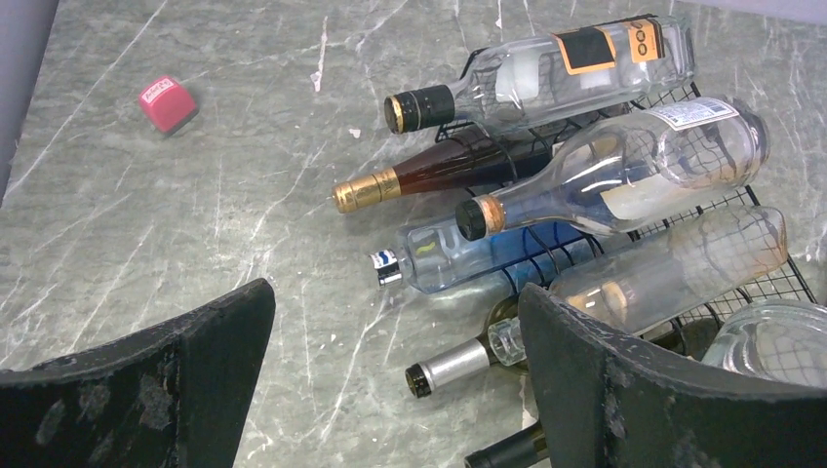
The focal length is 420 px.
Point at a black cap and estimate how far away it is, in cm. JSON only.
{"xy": [469, 214], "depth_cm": 28.4}
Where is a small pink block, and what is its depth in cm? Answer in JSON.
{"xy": [165, 99], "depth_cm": 39.4}
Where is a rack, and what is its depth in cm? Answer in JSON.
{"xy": [782, 285], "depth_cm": 51.4}
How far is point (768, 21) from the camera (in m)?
0.64
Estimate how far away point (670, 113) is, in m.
0.31
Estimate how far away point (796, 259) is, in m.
0.53
